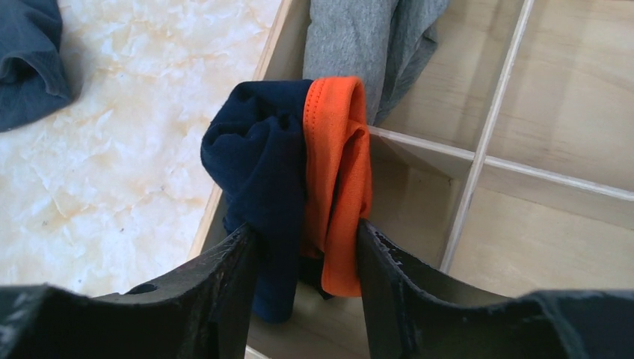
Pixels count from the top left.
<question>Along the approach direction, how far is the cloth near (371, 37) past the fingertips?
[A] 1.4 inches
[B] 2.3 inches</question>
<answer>[B]</answer>
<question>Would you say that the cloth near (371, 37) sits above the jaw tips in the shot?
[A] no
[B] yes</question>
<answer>[B]</answer>
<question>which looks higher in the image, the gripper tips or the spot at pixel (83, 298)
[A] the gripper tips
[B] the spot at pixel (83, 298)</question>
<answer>[A]</answer>
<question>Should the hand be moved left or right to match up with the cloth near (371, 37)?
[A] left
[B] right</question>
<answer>[B]</answer>
